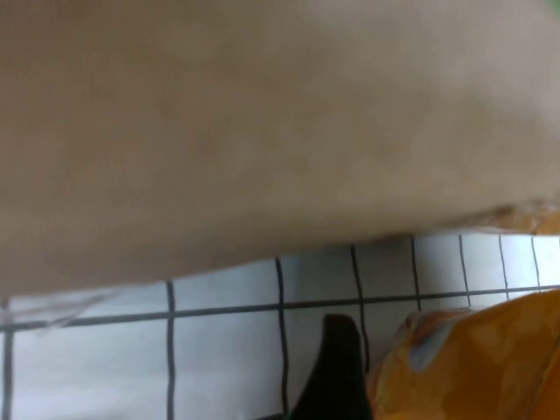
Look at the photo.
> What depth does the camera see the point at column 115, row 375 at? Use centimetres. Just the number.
15.5
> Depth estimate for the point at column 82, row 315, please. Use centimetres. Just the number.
15.1
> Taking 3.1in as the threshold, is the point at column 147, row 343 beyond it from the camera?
Yes
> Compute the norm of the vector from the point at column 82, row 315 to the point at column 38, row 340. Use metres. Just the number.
0.013
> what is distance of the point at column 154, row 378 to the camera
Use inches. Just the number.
6.4
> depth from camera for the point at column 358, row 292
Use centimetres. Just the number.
23.5
